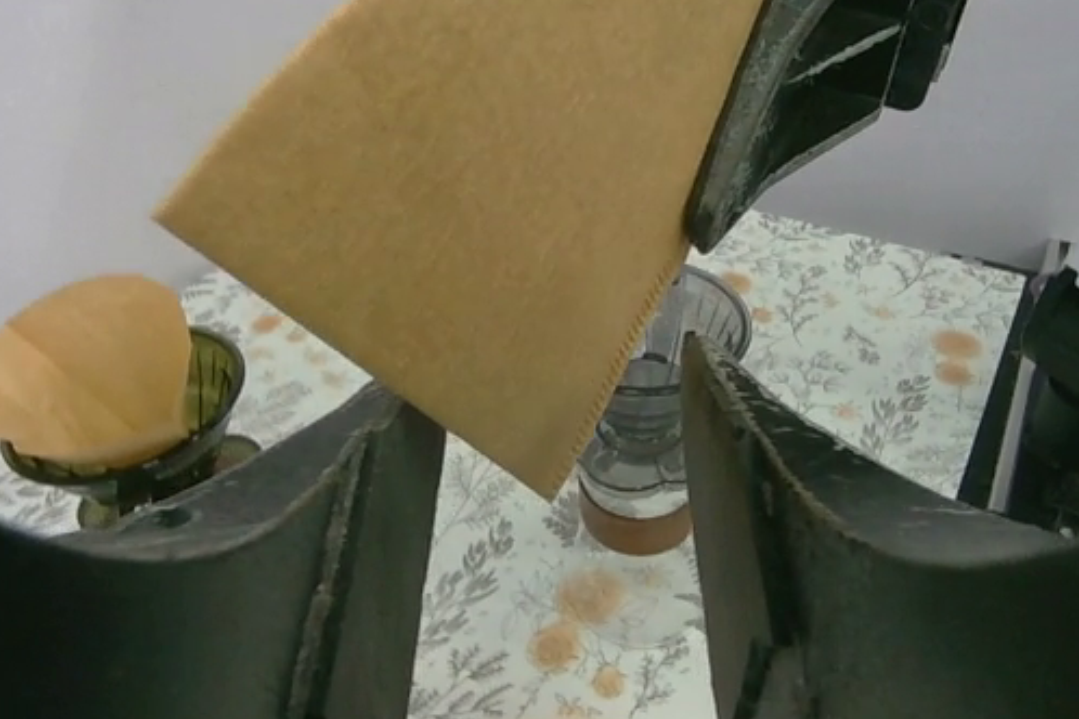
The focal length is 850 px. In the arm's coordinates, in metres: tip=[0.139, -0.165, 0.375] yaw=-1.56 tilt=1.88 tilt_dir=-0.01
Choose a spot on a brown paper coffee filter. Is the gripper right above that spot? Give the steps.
Brown paper coffee filter: pixel (456, 182)
Where the gripper would land: (560, 361)
Offset right in the image ~ -0.010 m
Offset up in the image ~ -0.012 m, ignoring height (the point only appears above the landing spot because of the viewpoint)
Image right, in the arm's axes = (cos(yaw), sin(yaw)) = (cos(-1.56), sin(-1.56)) = (0.011, -1.000)
Image up, in the arm's axes = (-sin(yaw), cos(yaw)) = (1.000, 0.011)
Move = offset right * image right + offset up * image up = -0.010 * (0.011, -1.000) + (-0.012) * (1.000, 0.011) = (-0.012, 0.010) m
New position = tip + move = (0.139, -0.165) + (-0.012, 0.010) = (0.127, -0.155) m
Distance to move = sqrt((-0.012)**2 + 0.010**2) = 0.016 m
Lined up (within 0.02 m)? 0.016 < 0.02, so yes
